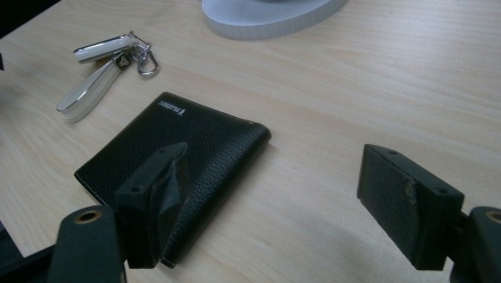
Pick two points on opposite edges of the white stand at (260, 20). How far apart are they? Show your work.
Physical span ≈ 12.1 cm
Edge pixels: (207, 20), (324, 20)
Span in the image = 324 - 207 = 117 px
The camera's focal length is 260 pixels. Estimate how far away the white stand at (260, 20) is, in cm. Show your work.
Distance = focal length * physical span / span in the image = 260 * 12.1 / 117 = 26.9 cm
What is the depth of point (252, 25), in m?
0.242
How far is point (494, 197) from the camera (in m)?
0.130
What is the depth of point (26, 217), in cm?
19.6
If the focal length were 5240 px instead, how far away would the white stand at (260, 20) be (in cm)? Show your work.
Distance = focal length * physical span / span in the image = 5240 * 12.1 / 117 = 541.9 cm
